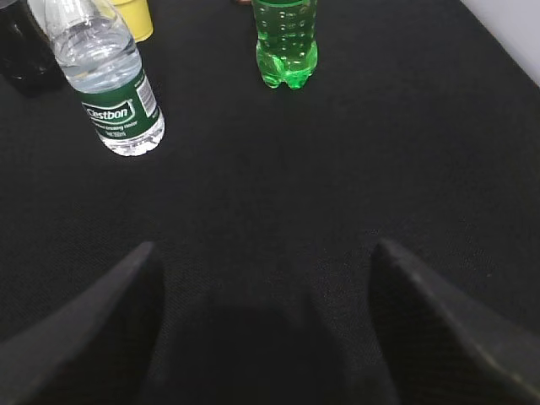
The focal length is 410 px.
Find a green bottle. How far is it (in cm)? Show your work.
Pixel: (286, 43)
Edges: (256, 45), (316, 43)
Size in pixels = sqrt((316 - 256)^2 + (45 - 43)^2) = 60 px
True size ≈ 5.7 cm
Depth = focal length * true size / size in pixels = 410 * 5.7 / 60 = 39.0 cm
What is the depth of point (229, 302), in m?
0.289
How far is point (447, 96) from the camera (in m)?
0.384
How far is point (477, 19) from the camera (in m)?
0.447
